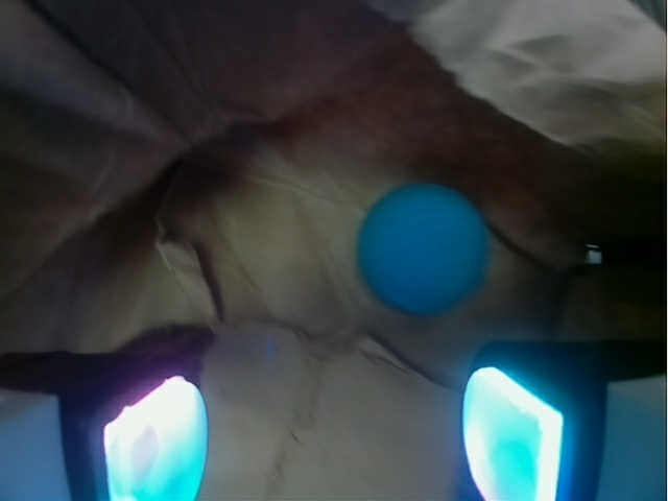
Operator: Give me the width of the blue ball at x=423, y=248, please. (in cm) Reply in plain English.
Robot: The true width of the blue ball at x=423, y=248 is 4.0 centimeters.
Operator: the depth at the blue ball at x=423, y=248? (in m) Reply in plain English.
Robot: From the lens, the blue ball at x=423, y=248 is about 0.104 meters away.
